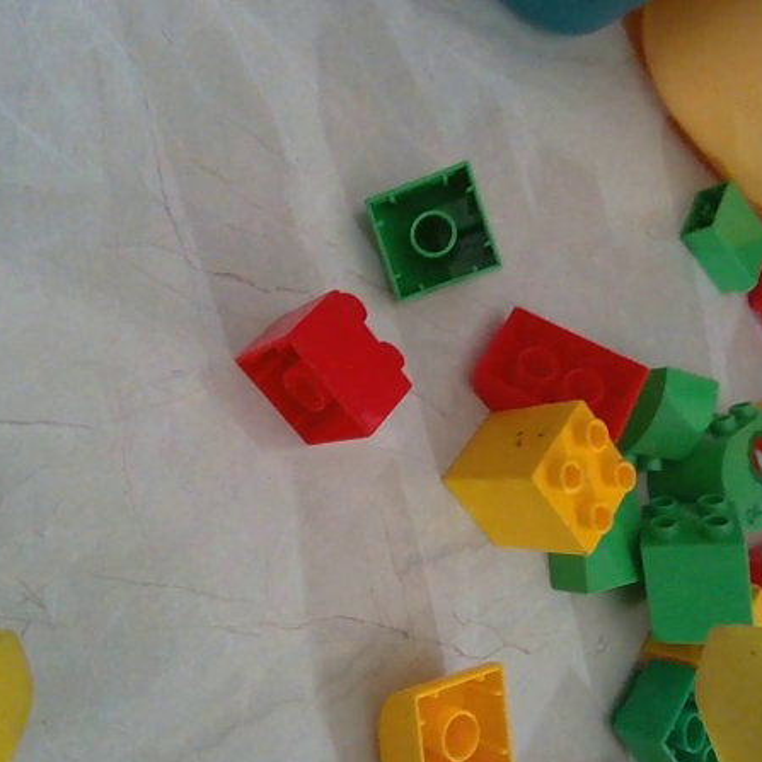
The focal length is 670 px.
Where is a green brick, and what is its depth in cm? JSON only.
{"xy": [694, 546], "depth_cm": 21.6}
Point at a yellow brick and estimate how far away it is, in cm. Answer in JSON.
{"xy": [542, 478], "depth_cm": 18.0}
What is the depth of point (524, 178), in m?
0.24
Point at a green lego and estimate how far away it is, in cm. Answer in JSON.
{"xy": [432, 230], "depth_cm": 19.7}
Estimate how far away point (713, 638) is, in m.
0.09
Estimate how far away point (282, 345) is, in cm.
15.5
